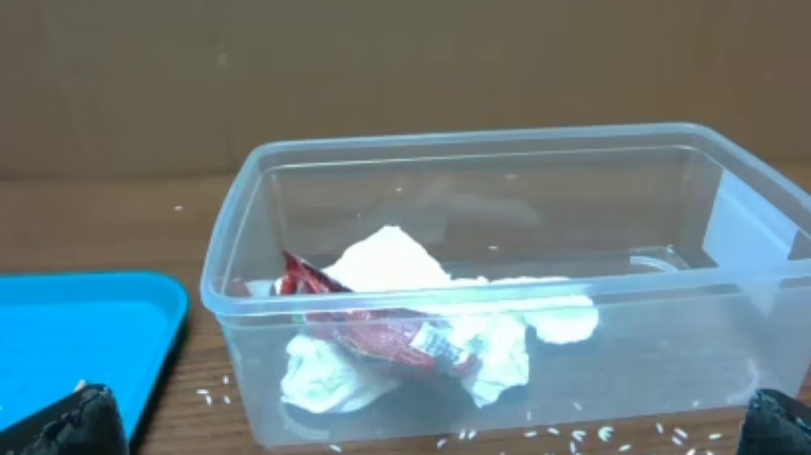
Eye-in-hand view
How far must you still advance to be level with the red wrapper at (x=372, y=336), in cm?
16.6 centimeters forward.
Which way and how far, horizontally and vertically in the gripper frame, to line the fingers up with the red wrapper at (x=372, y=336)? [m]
It's 0.026 meters left and 0.112 meters down.
